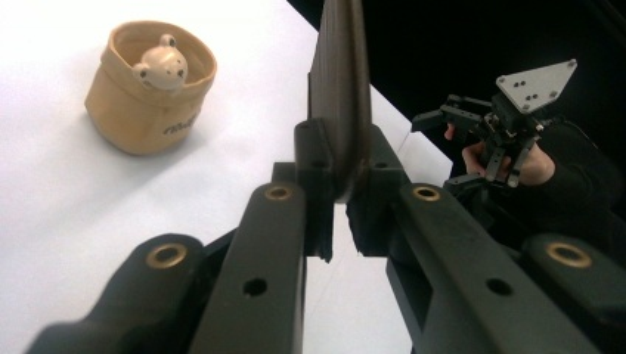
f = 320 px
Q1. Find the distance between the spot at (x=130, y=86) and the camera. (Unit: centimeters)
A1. about 21.4 centimeters

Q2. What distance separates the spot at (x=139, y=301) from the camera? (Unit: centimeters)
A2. about 5.2 centimeters

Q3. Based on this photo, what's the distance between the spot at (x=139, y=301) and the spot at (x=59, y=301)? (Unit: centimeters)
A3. about 18.8 centimeters

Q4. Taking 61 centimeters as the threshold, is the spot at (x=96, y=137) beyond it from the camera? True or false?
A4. false

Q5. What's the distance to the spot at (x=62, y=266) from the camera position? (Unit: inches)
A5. about 7.7 inches

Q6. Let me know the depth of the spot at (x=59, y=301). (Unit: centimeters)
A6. about 18.7 centimeters

